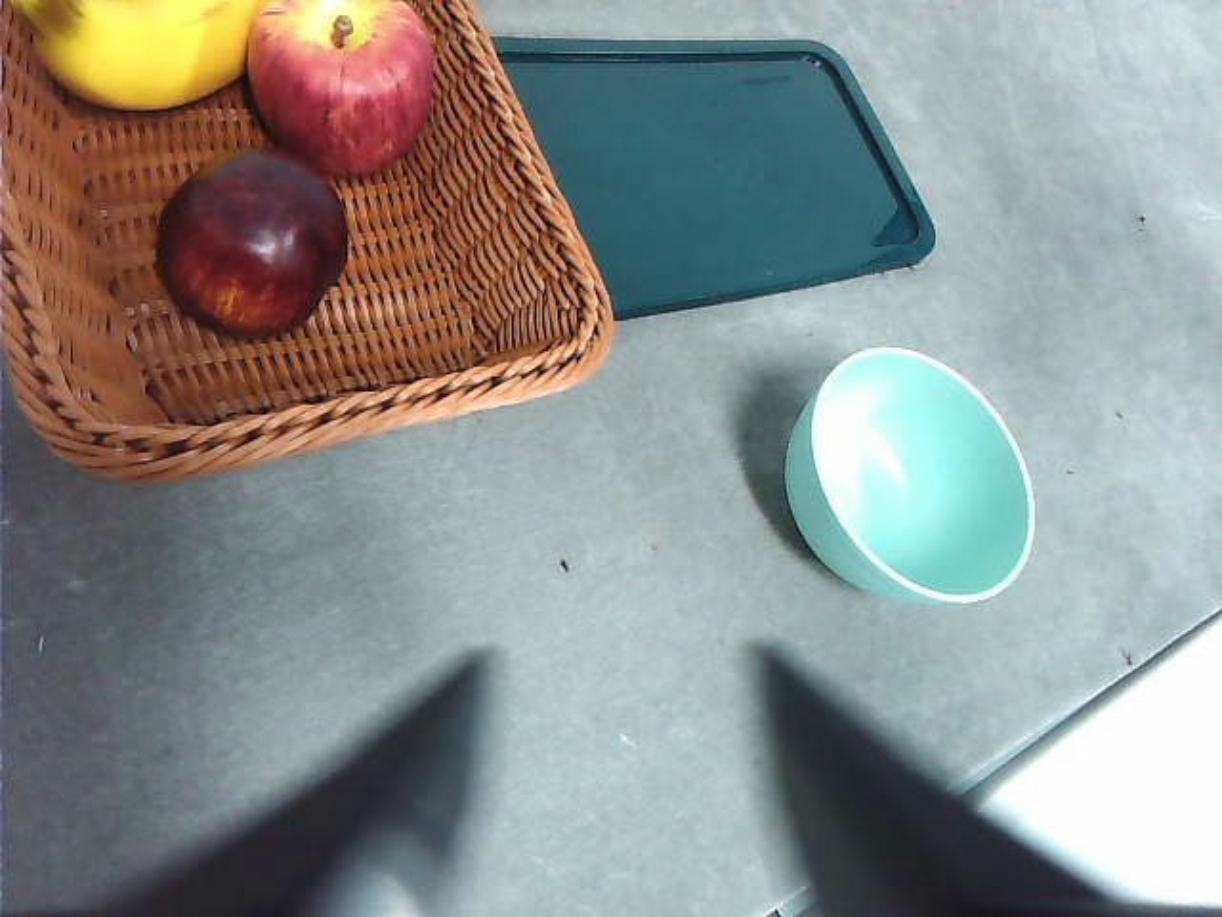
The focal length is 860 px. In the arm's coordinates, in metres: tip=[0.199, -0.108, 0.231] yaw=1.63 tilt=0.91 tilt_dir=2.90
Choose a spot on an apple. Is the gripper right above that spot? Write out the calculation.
Apple: at (346, 81)
Going straight down, the gripper lands at: (410, 828)
Gap right in the image ≈ -0.064 m
Gap up in the image ≈ 0.245 m
Image right, in the arm's axes = (cos(yaw), sin(yaw)) = (cos(1.63), sin(1.63)) = (-0.059, 0.998)
Image up, in the arm's axes = (-sin(yaw), cos(yaw)) = (-0.998, -0.059)
Move = gap right × image right + gap up × image up = -0.064 × (-0.059, 0.998) + 0.245 × (-0.998, -0.059) = (-0.241, -0.078) m
Goal = tip + move = (0.199, -0.108) + (-0.241, -0.078) = (-0.042, -0.186) m
Distance to move = √((-0.241)² + (-0.078)²) = 0.253 m
Lined up (within 0.02 m)? 0.253 ≥ 0.02, so no
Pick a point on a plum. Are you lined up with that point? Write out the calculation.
Plum: at (251, 241)
Going straight down, the gripper lands at: (410, 828)
Gap right in the image ≈ -0.083 m
Gap up in the image ≈ 0.172 m
Image right, in the arm's axes = (cos(yaw), sin(yaw)) = (cos(1.63), sin(1.63)) = (-0.059, 0.998)
Image up, in the arm's axes = (-sin(yaw), cos(yaw)) = (-0.998, -0.059)
Move = gap right × image right + gap up × image up = -0.083 × (-0.059, 0.998) + 0.172 × (-0.998, -0.059) = (-0.167, -0.093) m
Goal = tip + move = (0.199, -0.108) + (-0.167, -0.093) = (0.032, -0.201) m
Distance to move = √((-0.167)² + (-0.093)²) = 0.191 m
Lined up (within 0.02 m)? 0.191 ≥ 0.02, so no
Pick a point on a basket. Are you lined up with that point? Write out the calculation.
Basket: at (384, 344)
Going straight down, the gripper lands at: (410, 828)
Gap right in the image ≈ -0.033 m
Gap up in the image ≈ 0.181 m
Image right, in the arm's axes = (cos(yaw), sin(yaw)) = (cos(1.63), sin(1.63)) = (-0.059, 0.998)
Image up, in the arm's axes = (-sin(yaw), cos(yaw)) = (-0.998, -0.059)
Move = gap right × image right + gap up × image up = -0.033 × (-0.059, 0.998) + 0.181 × (-0.998, -0.059) = (-0.179, -0.044) m
Goal = tip + move = (0.199, -0.108) + (-0.179, -0.044) = (0.020, -0.152) m
Distance to move = √((-0.179)² + (-0.044)²) = 0.184 m
Lined up (within 0.02 m)? 0.184 ≥ 0.02, so no
